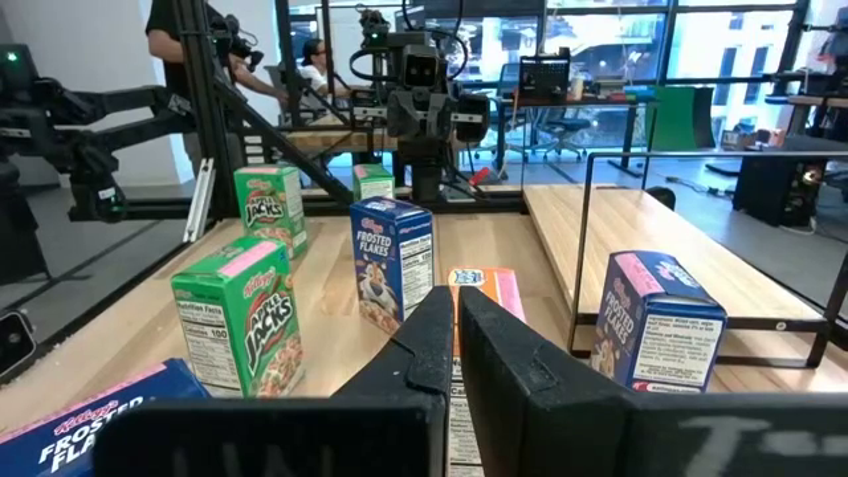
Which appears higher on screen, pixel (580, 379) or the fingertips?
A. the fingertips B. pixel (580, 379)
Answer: A
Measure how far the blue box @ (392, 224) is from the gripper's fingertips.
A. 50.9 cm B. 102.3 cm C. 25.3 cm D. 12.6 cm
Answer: C
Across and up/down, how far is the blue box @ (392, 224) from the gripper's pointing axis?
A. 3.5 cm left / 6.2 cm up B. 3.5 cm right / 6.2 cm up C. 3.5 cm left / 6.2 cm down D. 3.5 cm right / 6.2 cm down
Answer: C
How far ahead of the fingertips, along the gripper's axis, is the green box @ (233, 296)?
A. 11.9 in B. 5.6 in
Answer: B
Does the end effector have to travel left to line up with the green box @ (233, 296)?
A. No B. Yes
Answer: B
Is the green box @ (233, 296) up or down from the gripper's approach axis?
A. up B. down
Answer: B
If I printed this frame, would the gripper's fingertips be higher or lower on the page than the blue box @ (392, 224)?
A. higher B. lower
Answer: B
